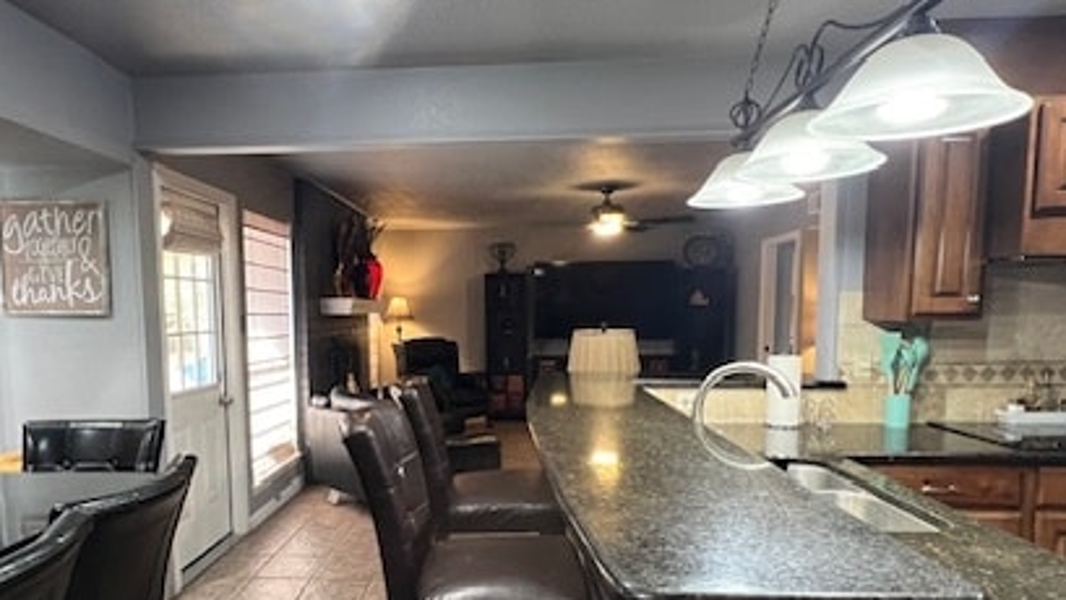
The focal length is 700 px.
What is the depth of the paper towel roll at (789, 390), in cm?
270.5
